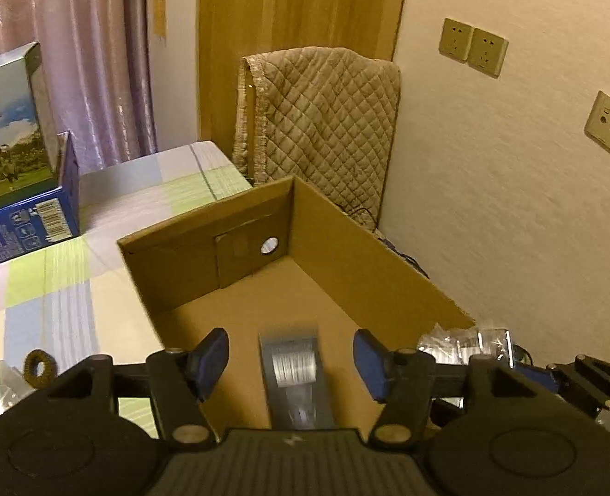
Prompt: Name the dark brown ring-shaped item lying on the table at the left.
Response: Possibly a hair tie

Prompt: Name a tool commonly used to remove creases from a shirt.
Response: An iron

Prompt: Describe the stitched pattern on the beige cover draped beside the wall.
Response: Quilted diamonds

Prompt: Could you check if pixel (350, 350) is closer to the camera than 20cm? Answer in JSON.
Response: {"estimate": false}

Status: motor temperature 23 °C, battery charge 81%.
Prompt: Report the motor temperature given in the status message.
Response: 23 °C

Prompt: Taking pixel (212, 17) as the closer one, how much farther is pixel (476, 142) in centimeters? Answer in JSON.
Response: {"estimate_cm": 15.5}

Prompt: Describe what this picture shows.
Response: A black gripper is positioned over an open cardboard box holding a dark item with a white label, next to a table with a checked cloth in a room.

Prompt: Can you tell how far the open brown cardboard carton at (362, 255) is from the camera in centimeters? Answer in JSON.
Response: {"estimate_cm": 35.2}

